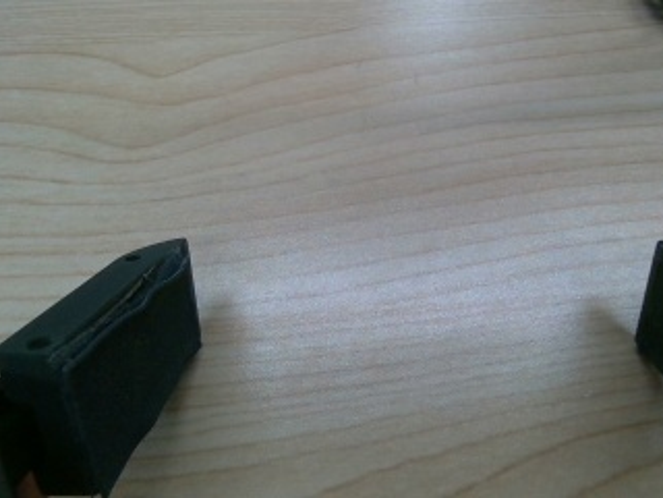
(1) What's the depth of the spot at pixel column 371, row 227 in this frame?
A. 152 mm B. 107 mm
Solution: B
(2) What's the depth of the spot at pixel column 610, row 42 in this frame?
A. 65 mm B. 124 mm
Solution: B
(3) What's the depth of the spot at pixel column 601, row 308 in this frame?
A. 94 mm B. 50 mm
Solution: A
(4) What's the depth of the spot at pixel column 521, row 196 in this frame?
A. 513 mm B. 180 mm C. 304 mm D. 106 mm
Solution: D
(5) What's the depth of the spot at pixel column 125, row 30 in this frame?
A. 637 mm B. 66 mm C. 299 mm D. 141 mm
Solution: D
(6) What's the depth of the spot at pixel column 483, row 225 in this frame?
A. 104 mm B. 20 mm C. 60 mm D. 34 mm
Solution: A
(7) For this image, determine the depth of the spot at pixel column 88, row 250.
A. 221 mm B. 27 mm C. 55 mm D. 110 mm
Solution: D
